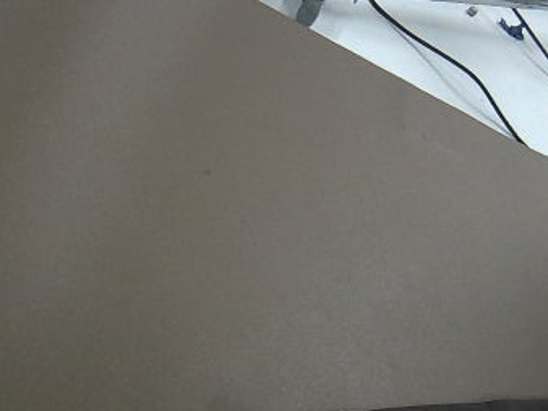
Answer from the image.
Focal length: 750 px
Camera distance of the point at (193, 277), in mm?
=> 271
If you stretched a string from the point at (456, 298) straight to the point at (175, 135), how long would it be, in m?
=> 0.137
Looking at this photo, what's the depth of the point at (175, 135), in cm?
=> 30.5
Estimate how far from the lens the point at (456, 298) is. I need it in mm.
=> 320
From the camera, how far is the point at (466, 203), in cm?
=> 35.9
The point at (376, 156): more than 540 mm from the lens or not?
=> No.
